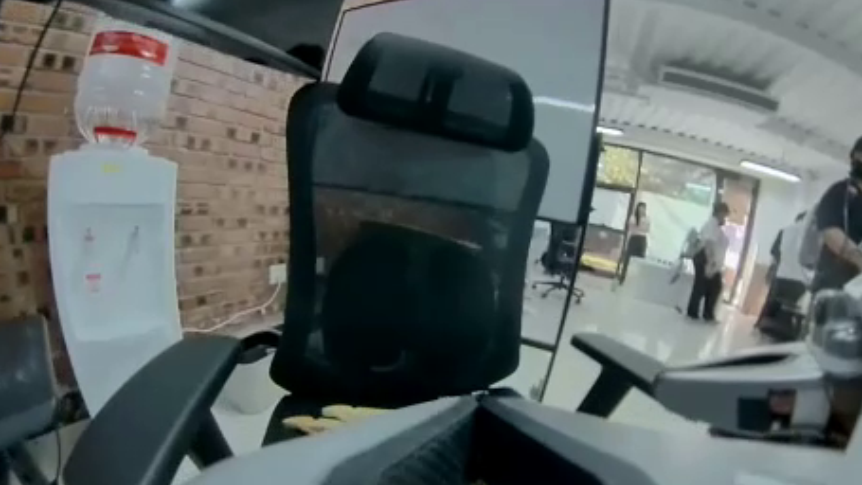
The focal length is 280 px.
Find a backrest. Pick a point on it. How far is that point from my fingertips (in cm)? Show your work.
Where the fingertips would meet: at (481, 390), depth ≈ 11.0 cm
Backrest: at (417, 163), depth ≈ 46.6 cm
Forward = object depth - fingertip depth = 46.6 - 11.0 = 35.6 cm
Right of the fingertips ≈ -8.4 cm
Down from the fingertips ≈ -21.6 cm
Distance = √(forward² + right² + down²) = √(35.6² + (-8.4)² + (-21.6)²) = 42.5 cm
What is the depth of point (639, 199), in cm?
433.0
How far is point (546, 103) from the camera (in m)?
0.815
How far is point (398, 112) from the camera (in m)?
0.435
